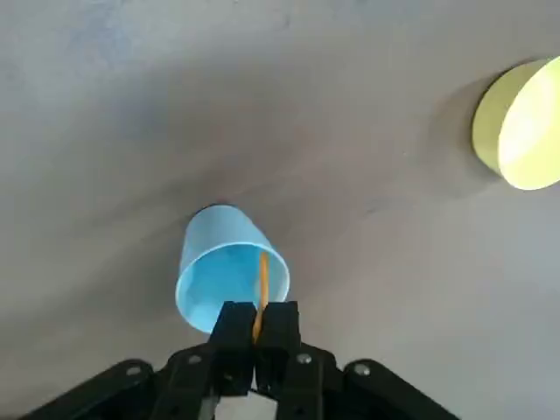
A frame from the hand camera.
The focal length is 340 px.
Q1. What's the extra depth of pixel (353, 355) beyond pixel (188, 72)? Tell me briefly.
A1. Just about 0.181 metres.

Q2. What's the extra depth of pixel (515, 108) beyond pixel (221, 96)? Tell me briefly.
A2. Just about 0.071 metres.

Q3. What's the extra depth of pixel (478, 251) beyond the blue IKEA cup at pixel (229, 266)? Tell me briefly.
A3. Just about 0.106 metres.

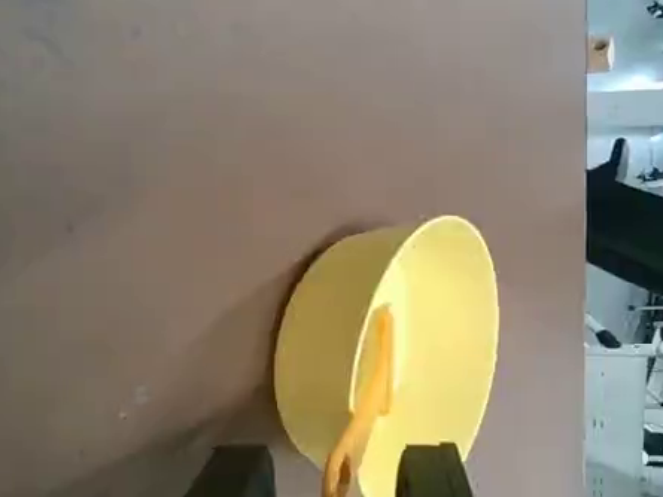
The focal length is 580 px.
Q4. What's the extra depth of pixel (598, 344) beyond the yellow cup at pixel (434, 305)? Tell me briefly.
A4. Just about 2.040 metres.

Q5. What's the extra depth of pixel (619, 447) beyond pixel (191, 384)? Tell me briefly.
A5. Just about 2.251 metres.

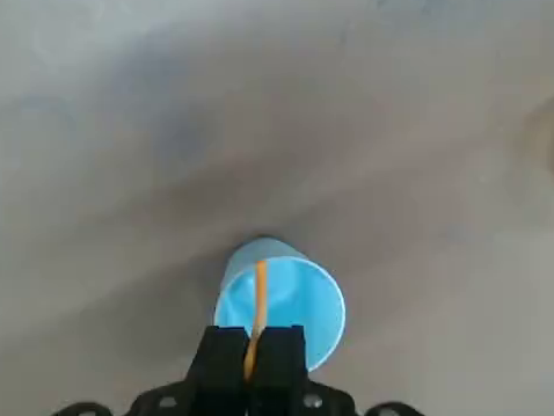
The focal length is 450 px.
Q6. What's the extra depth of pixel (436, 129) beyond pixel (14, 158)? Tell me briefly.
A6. Just about 0.047 metres.

